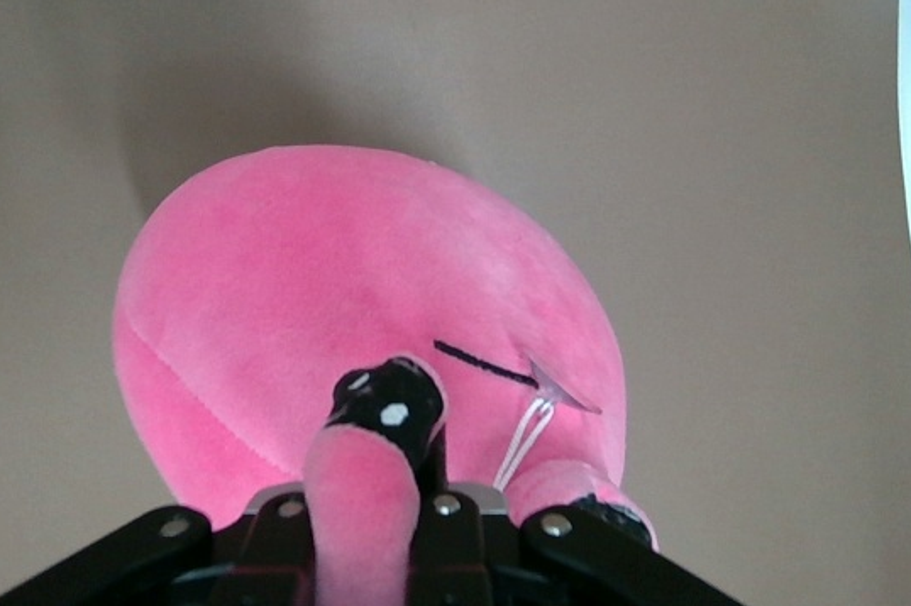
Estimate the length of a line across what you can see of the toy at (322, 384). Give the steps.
Actual span ≈ 14.7 cm
Edges: (145, 440), (597, 298)
Apparent span = √((597 - 145)² + (440 - 298)²) = 474 px
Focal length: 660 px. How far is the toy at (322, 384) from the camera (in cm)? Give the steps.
Depth = focal length × actual span / apparent span = 660 × 14.7 / 474 = 20.5 cm
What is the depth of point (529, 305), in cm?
19.4
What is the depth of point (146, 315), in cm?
20.3
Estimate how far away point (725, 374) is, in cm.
43.2
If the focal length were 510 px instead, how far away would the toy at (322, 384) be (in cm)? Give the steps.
Depth = focal length × actual span / apparent span = 510 × 14.7 / 474 = 15.8 cm
